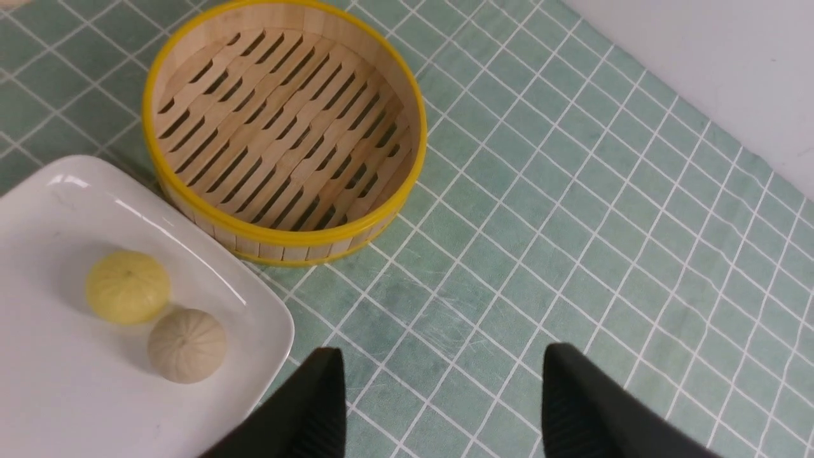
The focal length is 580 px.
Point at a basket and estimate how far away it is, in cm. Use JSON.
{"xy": [287, 119], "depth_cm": 50.2}
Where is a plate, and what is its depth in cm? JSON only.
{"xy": [89, 402], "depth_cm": 40.7}
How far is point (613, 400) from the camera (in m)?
0.09
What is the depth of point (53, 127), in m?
0.47
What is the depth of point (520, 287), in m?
0.53
